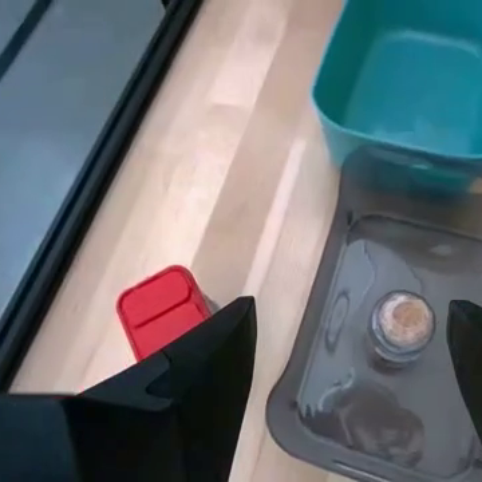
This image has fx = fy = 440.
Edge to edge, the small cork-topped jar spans 0.05 meters.
